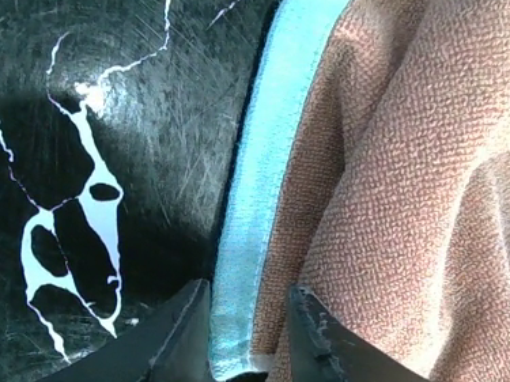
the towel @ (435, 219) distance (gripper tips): 6 centimetres
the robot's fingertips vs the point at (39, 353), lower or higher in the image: higher
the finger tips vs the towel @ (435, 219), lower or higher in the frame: lower
